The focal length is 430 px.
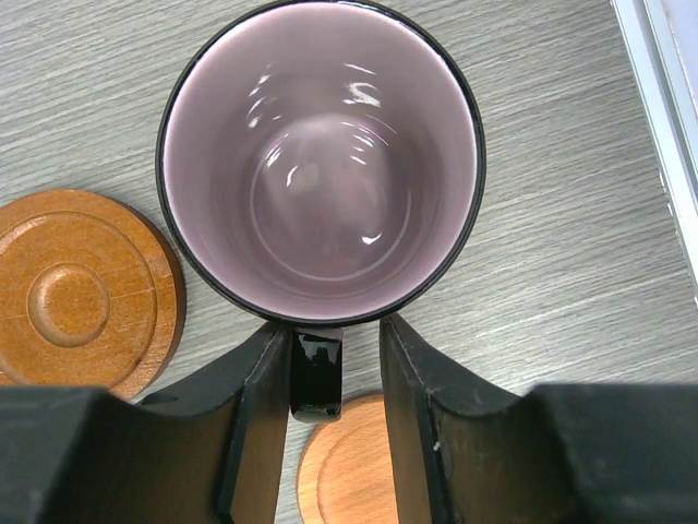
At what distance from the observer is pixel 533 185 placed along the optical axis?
205 mm

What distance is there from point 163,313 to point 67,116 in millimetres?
109

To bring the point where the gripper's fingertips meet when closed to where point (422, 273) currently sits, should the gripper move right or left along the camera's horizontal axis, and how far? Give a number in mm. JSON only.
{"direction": "right", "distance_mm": 25}

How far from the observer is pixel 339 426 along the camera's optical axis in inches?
7.95

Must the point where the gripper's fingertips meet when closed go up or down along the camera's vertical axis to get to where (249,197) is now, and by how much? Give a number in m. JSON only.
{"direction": "up", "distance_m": 0.043}

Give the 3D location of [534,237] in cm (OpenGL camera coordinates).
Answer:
(9.2, 1.4, -20.5)

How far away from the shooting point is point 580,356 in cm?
20.6

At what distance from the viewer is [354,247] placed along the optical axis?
6.64 inches

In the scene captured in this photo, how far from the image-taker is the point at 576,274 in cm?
20.5

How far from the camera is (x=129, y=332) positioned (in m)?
0.20

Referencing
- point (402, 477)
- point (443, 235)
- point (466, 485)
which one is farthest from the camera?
point (443, 235)

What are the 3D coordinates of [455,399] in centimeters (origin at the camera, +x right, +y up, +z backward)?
(1.9, -2.2, -7.1)

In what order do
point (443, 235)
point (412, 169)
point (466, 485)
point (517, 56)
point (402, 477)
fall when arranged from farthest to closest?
1. point (517, 56)
2. point (412, 169)
3. point (443, 235)
4. point (402, 477)
5. point (466, 485)

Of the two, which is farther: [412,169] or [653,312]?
[653,312]

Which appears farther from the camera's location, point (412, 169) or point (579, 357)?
point (579, 357)

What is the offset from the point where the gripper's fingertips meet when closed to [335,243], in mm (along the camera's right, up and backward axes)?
(-1, 27, -19)

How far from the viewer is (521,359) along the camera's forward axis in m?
0.21

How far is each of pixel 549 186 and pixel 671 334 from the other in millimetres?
93

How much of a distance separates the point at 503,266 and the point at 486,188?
39mm

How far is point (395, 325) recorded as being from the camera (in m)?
0.12

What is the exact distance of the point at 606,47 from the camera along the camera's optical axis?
203 mm

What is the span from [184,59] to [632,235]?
0.23 meters

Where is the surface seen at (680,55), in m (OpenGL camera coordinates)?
(0.158, 0.099, -0.199)

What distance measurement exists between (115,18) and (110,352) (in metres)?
0.16

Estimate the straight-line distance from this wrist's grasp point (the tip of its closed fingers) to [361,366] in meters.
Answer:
0.07

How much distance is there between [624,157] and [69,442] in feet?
0.79

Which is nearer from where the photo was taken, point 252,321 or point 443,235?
point 443,235
